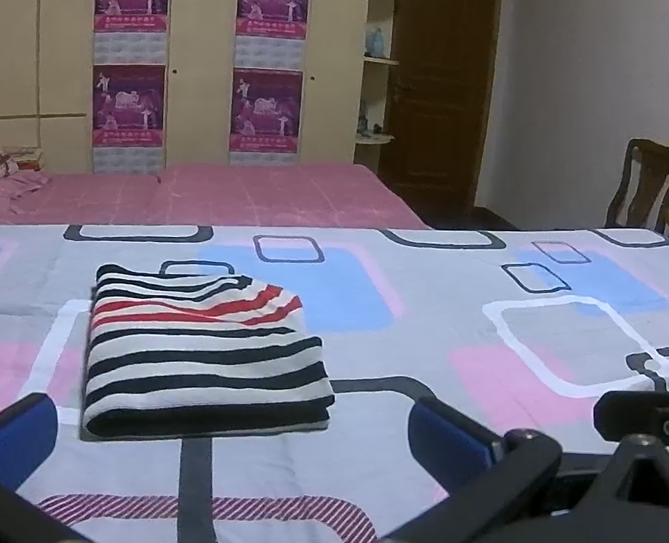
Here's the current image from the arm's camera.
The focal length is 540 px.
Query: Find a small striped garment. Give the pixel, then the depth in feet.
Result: (204,351), 1.6 feet
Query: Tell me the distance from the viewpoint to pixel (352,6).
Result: 9.3 feet
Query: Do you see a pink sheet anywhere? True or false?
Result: True
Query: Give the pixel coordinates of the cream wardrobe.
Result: (190,18)
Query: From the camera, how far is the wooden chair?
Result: 8.3 feet
